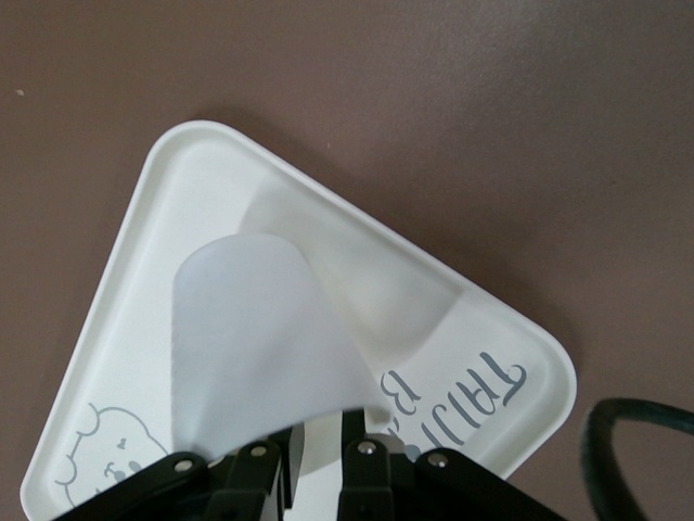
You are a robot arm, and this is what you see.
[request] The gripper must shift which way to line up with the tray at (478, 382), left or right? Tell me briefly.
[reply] In this image, the tray at (478, 382) sits on the gripper's right.
